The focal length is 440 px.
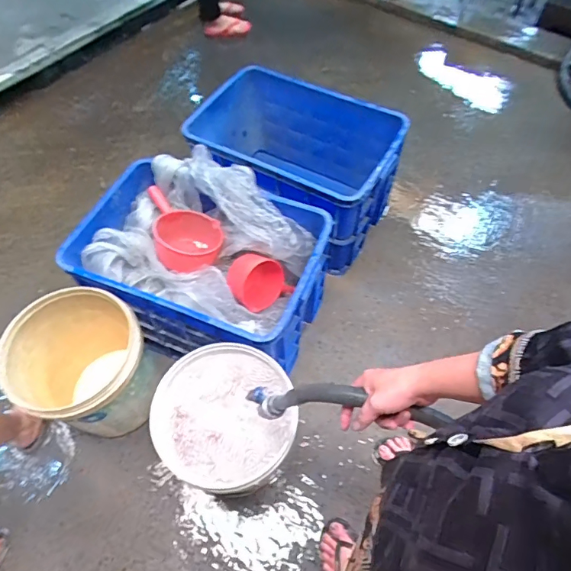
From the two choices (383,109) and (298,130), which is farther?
(298,130)

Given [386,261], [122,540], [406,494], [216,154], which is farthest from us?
[386,261]

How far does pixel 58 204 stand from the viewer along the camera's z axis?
70.58 inches

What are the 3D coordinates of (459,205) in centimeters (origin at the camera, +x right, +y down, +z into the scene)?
(69.5, -31.8, 174.8)

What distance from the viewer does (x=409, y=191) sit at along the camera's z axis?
6.209ft

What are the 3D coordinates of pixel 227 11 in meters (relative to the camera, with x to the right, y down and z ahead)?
(-0.309, -1.452, 2.322)

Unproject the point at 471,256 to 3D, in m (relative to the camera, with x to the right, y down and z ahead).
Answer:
(0.681, -0.108, 1.607)

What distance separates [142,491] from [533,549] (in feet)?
3.930

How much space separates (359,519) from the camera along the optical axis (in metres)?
1.138

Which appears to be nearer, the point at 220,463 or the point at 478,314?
the point at 220,463

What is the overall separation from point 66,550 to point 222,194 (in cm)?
101.9

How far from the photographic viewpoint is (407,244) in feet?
5.210

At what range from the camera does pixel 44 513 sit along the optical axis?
1194 millimetres

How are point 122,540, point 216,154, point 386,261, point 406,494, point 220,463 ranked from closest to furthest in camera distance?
point 406,494 → point 220,463 → point 122,540 → point 216,154 → point 386,261

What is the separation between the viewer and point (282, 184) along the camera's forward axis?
51.00 inches

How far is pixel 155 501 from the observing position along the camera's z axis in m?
1.181

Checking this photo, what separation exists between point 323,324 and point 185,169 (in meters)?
0.639

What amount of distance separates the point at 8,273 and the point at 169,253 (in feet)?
2.653

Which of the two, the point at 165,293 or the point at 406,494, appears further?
the point at 165,293

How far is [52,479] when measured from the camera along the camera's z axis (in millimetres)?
1222

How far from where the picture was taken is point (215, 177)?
1.214 m

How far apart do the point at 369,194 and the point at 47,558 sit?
1.318 m

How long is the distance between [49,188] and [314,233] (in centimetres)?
120.1
